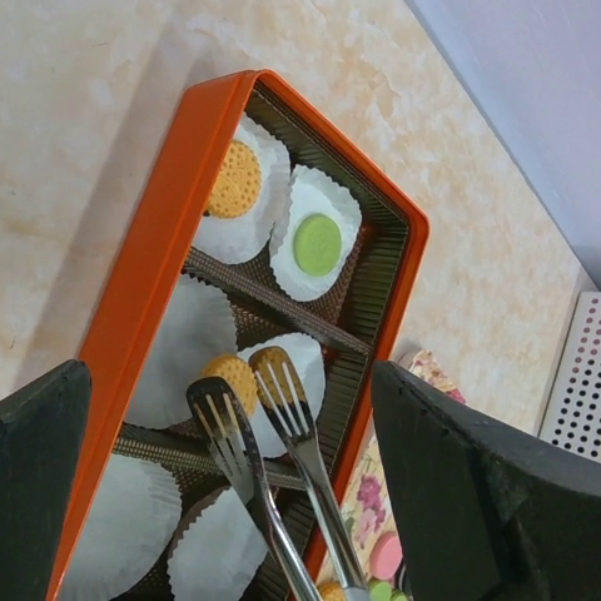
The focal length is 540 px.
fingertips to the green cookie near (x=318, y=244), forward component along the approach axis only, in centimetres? 20.7
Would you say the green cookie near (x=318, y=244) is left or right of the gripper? right
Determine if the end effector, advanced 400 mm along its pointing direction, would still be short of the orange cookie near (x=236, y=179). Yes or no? No
